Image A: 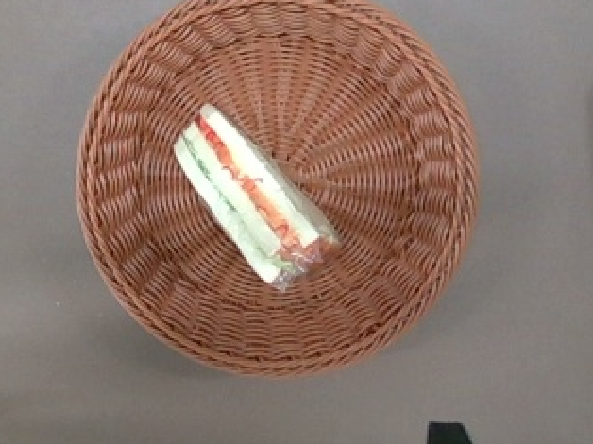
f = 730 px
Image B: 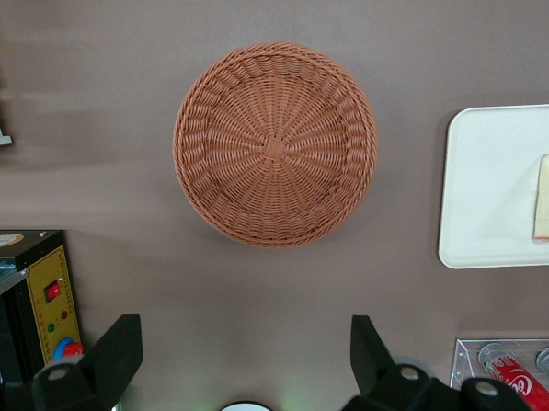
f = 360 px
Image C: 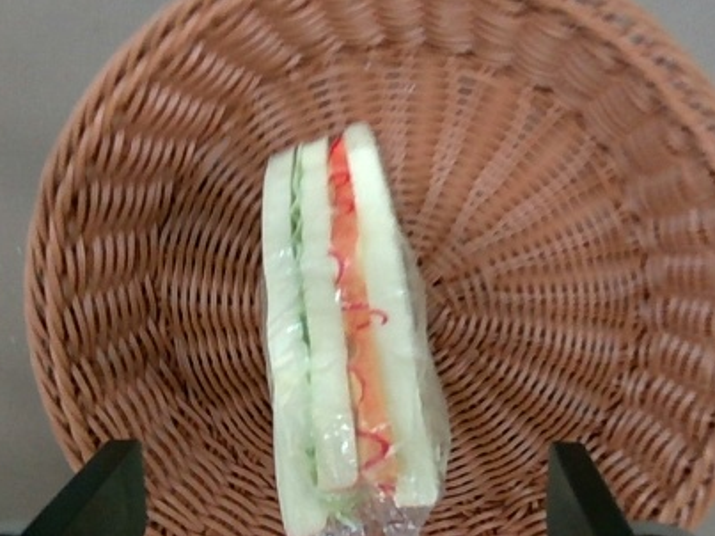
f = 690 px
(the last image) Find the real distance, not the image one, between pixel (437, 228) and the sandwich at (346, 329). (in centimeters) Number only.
9.1

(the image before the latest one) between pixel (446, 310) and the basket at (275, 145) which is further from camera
pixel (446, 310)

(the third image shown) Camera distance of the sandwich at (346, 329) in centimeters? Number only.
22.7

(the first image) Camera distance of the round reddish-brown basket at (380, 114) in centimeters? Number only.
56.6

